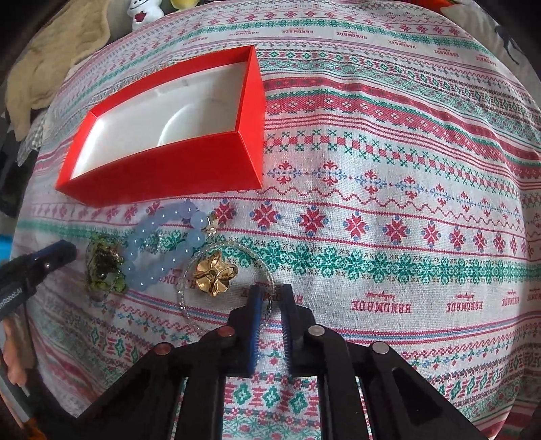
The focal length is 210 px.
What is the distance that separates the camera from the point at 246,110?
0.296 ft

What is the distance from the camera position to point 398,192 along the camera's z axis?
0.391ft

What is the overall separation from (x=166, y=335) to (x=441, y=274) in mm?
190

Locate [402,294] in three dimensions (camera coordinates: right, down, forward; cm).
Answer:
(8.3, 3.5, 11.0)

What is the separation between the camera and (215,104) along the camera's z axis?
0.371 ft

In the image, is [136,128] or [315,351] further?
[136,128]

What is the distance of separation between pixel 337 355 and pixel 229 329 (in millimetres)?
44

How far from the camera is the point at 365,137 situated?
0.415ft

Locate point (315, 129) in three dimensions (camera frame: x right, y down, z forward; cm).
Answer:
(3.1, -7.7, 13.2)

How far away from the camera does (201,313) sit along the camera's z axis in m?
0.12

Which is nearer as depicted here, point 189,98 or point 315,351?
point 315,351

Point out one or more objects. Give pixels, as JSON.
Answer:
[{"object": "blue bead bracelet", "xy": [159, 250]}, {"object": "clear bead chain", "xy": [233, 251]}, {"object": "small white toy", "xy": [141, 13]}, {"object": "green bead bracelet", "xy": [103, 267]}, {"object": "beige cloth", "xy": [57, 57]}]

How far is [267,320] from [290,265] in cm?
3.5

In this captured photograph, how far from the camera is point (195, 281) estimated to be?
125mm

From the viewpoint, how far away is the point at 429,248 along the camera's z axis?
0.11 metres

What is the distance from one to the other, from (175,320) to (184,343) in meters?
0.02

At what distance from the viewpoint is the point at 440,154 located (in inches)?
4.68

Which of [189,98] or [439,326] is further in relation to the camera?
[189,98]
